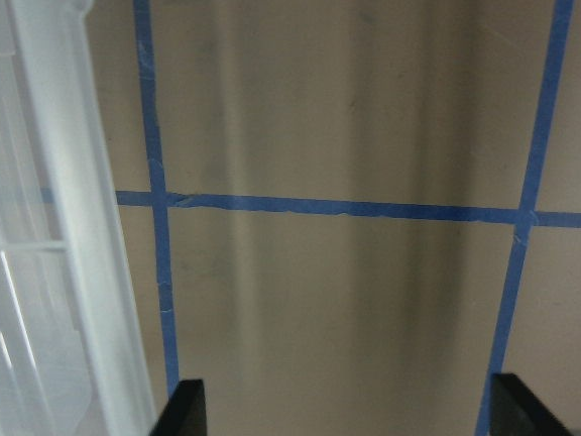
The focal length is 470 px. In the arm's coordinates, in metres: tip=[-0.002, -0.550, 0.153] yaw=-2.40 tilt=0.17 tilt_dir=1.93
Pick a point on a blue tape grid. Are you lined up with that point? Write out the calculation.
Blue tape grid: pixel (338, 207)
Going straight down, the gripper lands at: (342, 240)
Error right in the image: about -0.002 m
Error up in the image: about 0.024 m
Image right, in the arm's axes = (cos(yaw), sin(yaw)) = (cos(-2.40), sin(-2.40)) = (-0.737, -0.675)
Image up, in the arm's axes = (-sin(yaw), cos(yaw)) = (0.675, -0.737)
Move = error right * image right + error up * image up = -0.002 * (-0.737, -0.675) + 0.024 * (0.675, -0.737) = (0.018, -0.016) m
New position = tip + move = (-0.002, -0.550) + (0.018, -0.016) = (0.016, -0.566) m
Length of the move = sqrt(0.018^2 + (-0.016)^2) = 0.024 m
Lined up (within 0.02 m)? 0.024 >= 0.02, so no
